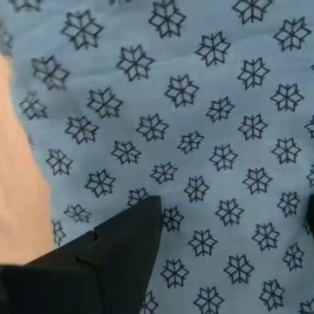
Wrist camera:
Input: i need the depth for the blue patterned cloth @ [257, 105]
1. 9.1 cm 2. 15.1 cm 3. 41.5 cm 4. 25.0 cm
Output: 1
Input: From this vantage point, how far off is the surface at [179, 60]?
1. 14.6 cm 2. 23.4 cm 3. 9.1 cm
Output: 3
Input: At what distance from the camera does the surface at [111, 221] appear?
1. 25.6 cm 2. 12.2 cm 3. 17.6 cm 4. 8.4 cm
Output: 4
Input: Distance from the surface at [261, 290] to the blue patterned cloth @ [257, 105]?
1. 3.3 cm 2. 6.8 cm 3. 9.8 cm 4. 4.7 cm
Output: 2
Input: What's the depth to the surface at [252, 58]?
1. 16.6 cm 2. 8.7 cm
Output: 2
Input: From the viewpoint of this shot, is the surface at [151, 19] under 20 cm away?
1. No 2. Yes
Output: 2
